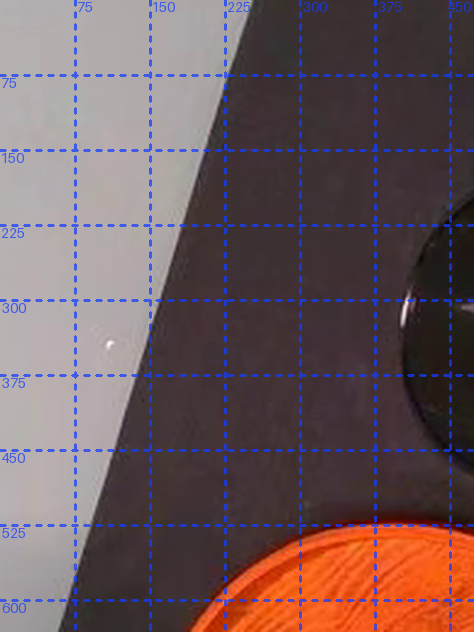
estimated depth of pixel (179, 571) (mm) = 417
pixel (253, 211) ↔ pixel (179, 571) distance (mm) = 159
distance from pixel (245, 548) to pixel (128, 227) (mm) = 150
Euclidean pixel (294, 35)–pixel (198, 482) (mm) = 185
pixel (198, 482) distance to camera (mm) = 408
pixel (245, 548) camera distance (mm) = 377
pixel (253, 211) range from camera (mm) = 390
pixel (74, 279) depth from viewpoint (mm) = 429
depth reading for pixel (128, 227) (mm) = 431
